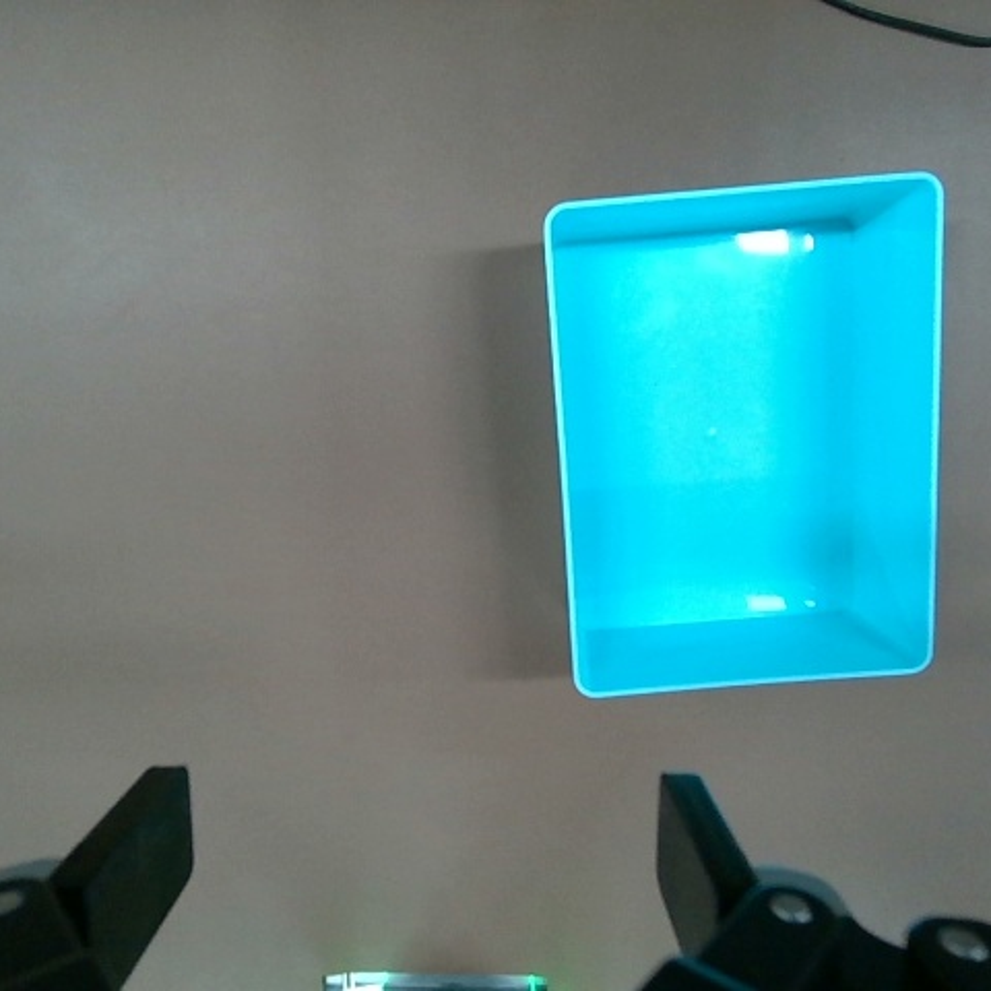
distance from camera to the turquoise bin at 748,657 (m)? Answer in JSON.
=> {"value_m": 0.550}
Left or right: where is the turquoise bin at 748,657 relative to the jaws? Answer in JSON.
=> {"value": "right"}
